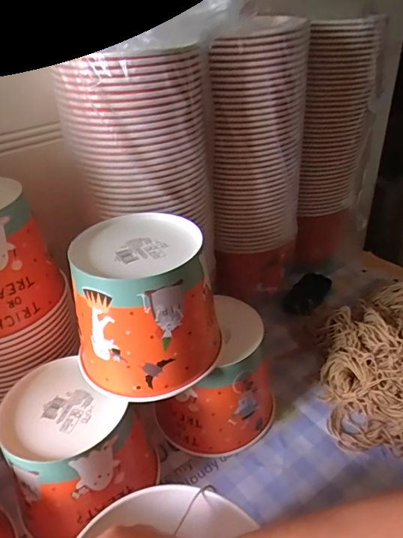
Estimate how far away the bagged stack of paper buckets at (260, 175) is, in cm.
60.3
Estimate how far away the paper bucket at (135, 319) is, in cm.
44.1
